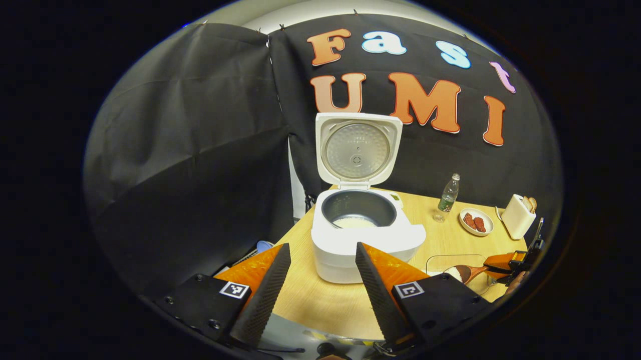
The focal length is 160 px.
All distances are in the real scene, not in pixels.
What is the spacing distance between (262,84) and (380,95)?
67.6cm

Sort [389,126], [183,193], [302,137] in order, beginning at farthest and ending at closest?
[302,137] > [183,193] > [389,126]

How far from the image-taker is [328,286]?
33.2 cm

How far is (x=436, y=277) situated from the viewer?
0.06 meters

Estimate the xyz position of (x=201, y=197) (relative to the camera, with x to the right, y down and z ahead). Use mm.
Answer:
(-489, 65, 522)

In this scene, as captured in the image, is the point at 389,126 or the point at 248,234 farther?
the point at 248,234

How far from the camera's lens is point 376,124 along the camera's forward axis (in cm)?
38.2

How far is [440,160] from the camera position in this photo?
24.02 inches

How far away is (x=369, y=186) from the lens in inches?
20.75

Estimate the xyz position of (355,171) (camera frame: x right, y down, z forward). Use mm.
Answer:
(113, -46, 504)

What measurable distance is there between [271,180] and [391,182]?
0.72 metres

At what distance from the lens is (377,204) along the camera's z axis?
48.5 centimetres

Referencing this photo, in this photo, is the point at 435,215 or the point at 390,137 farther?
the point at 435,215

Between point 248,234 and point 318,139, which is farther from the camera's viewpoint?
point 248,234

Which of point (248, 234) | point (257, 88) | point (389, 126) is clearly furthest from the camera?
point (248, 234)

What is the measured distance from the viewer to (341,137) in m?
0.43

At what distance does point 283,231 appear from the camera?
131.1 cm

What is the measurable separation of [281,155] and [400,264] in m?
1.02

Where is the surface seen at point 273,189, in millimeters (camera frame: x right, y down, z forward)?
(-315, 41, 1042)

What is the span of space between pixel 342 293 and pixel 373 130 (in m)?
0.49

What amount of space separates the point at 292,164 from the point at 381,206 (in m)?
0.84

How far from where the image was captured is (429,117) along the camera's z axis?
549 millimetres

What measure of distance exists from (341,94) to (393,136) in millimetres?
533
